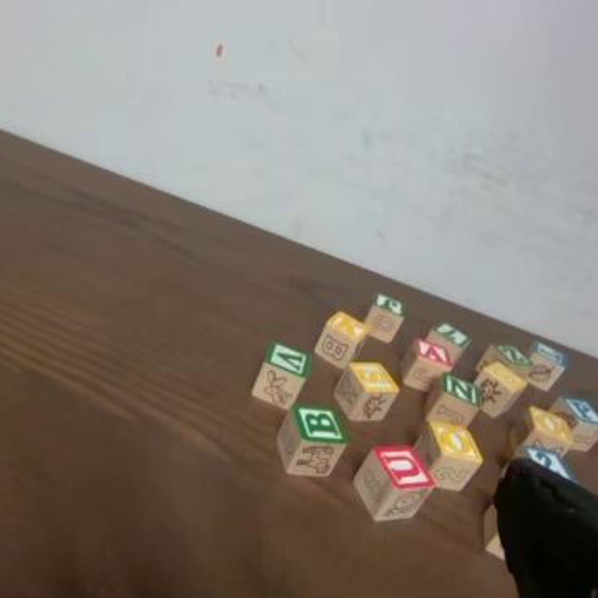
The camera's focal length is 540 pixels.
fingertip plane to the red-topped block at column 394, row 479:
15.8 cm
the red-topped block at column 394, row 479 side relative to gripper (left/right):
right
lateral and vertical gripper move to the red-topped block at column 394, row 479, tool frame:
right: 9.0 cm and down: 15.2 cm
